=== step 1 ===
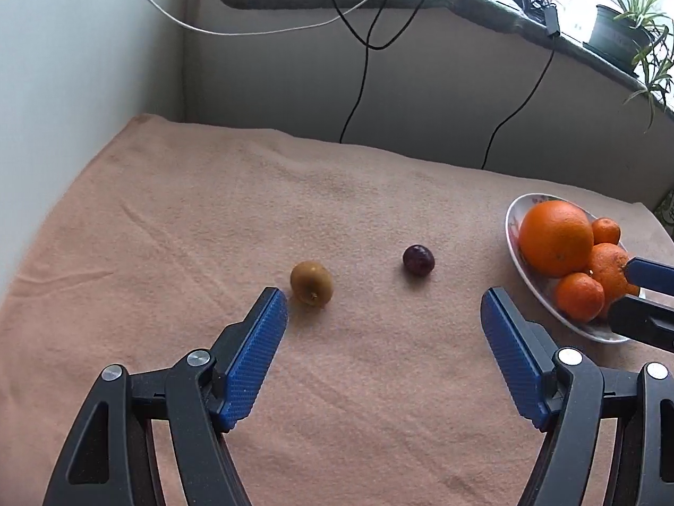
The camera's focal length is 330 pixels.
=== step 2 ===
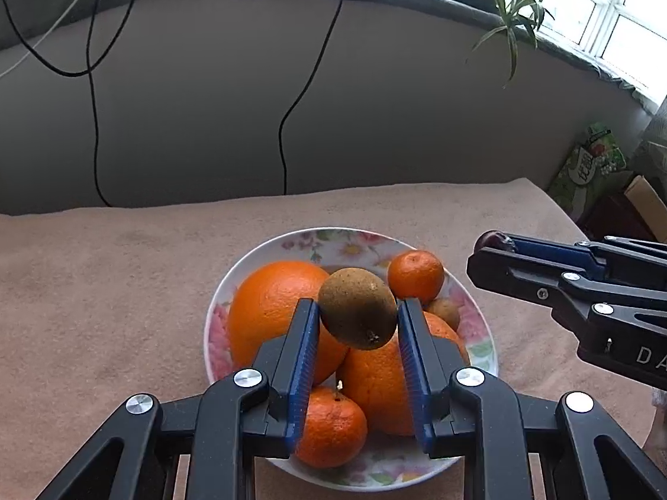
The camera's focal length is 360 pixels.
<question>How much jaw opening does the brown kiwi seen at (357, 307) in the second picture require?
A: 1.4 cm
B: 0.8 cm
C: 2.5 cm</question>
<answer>C</answer>
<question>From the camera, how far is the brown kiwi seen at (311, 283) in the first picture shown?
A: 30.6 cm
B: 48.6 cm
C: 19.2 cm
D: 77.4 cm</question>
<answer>C</answer>
